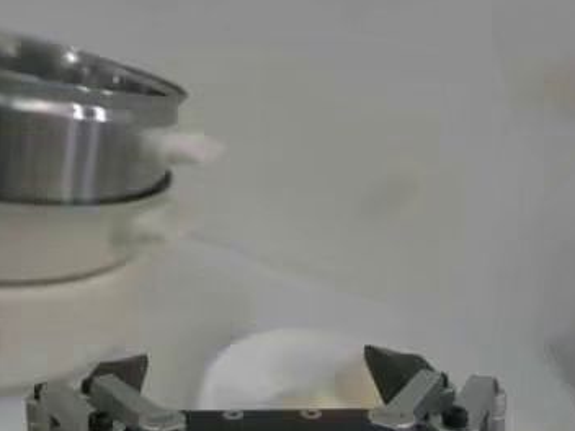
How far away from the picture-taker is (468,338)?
0.70 metres

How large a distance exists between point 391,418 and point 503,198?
56.4 centimetres

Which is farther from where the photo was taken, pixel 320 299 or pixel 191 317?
pixel 320 299

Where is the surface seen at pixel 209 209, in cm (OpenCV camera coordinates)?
(-10.4, -0.7, 70.6)

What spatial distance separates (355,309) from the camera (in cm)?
70.9

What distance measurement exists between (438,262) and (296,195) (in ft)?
0.64

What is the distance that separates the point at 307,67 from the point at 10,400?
0.49 m

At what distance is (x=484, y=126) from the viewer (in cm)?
65.7

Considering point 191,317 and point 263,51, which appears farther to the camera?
point 263,51

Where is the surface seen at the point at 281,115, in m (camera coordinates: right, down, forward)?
(-0.009, -0.124, 0.677)

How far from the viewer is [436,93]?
0.66 metres

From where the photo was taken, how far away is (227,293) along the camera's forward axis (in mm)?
681

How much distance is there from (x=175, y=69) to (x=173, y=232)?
21.3 centimetres

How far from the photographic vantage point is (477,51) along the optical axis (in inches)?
25.35

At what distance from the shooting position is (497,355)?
0.70 metres

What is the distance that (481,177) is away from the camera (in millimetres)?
667

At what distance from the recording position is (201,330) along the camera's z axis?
582 millimetres

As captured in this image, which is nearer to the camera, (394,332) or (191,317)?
(191,317)

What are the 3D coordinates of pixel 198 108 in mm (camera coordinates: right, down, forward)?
(-116, -137, 690)

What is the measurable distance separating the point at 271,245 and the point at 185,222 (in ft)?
0.39

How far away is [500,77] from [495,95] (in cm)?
2.0
